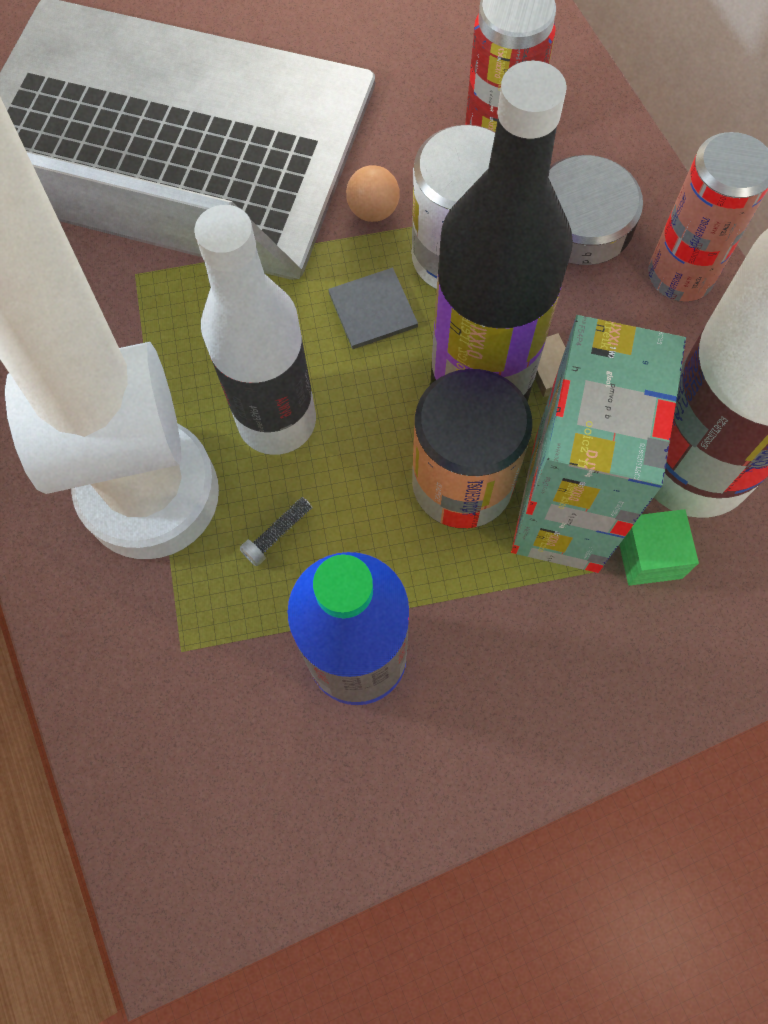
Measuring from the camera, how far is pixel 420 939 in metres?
1.17

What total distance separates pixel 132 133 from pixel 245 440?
0.979ft

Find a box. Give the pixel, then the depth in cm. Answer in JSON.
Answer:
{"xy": [599, 443], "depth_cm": 51.2}

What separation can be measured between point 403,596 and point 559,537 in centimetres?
14.4

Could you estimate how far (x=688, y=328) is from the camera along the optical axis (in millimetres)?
733

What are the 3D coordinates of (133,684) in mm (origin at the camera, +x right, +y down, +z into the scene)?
(-172, 118, 645)

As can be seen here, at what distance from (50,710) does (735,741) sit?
3.052ft

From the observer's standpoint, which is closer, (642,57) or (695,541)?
(695,541)

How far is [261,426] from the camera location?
654 millimetres

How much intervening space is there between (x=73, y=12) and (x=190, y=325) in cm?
33.4

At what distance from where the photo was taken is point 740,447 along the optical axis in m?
0.57

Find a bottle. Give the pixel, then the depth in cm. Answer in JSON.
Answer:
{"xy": [351, 626], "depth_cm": 49.1}

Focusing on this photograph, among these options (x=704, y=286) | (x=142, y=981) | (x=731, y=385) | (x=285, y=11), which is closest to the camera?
(x=731, y=385)

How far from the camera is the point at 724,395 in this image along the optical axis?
534 millimetres

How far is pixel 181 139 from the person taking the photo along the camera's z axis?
2.572 ft

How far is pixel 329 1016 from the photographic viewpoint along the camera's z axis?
1.14 metres

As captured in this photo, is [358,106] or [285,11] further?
[285,11]

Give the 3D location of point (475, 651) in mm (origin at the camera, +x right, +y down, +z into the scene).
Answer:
(63, 96, 650)

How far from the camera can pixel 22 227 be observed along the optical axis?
0.41m
